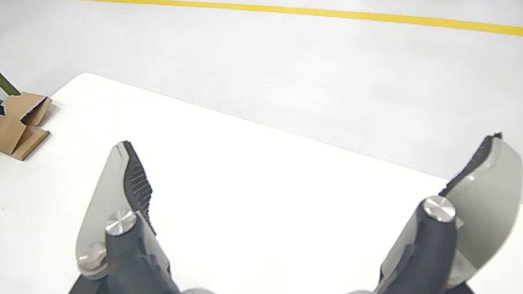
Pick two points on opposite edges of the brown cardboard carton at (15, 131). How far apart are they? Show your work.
Real size: about 14.9 cm
Edges: (1, 151), (42, 95)
Size in pixels = sqrt((42 - 1)^2 + (151 - 95)^2) = 69 px
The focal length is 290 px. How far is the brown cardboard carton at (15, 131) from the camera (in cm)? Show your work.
Depth = focal length * real size / size in pixels = 290 * 14.9 / 69 = 62.6 cm
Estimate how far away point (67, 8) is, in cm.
224.8
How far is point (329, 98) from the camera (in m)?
1.398
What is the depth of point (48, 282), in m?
0.378
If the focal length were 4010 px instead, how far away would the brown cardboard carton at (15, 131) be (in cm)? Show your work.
Depth = focal length * real size / size in pixels = 4010 * 14.9 / 69 = 865.9 cm
